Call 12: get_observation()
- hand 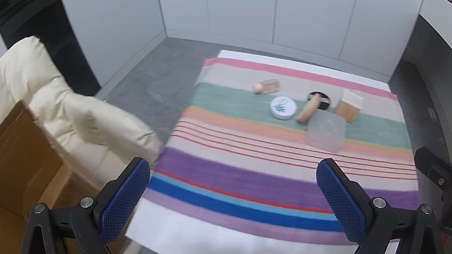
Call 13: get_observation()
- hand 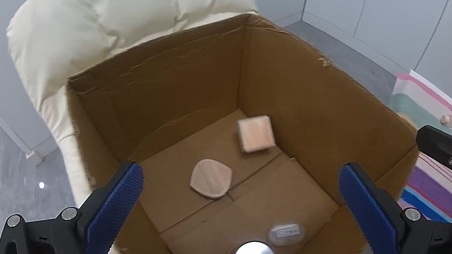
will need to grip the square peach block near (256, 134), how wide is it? 58 millimetres
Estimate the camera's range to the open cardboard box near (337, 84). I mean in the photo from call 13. 262 millimetres
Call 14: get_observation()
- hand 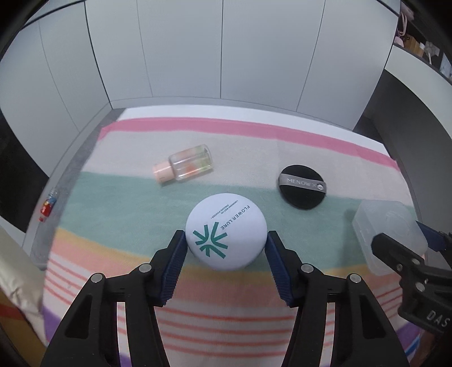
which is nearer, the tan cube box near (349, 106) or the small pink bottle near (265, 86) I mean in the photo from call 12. The tan cube box
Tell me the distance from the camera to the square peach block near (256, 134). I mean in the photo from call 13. 383 millimetres
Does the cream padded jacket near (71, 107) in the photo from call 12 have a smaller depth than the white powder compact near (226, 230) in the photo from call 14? No
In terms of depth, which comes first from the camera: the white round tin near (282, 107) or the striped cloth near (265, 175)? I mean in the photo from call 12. The striped cloth
